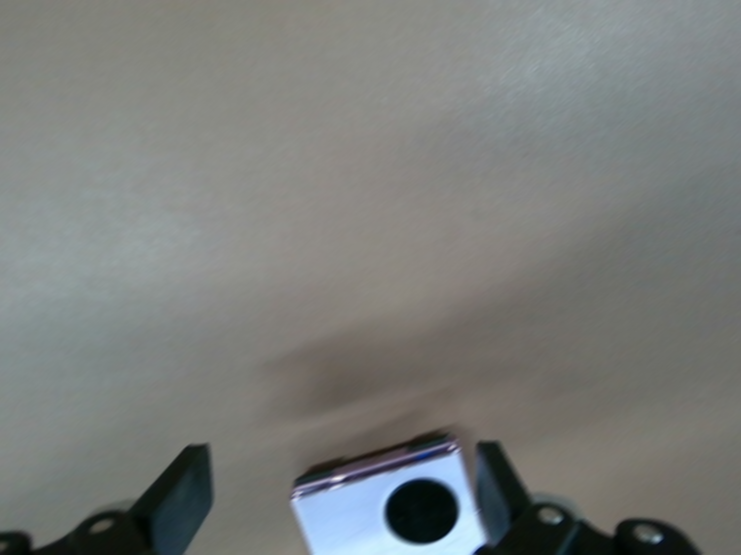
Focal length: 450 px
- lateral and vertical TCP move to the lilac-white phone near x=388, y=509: 1.6cm right, 3.7cm down
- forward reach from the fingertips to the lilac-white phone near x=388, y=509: 2.3cm
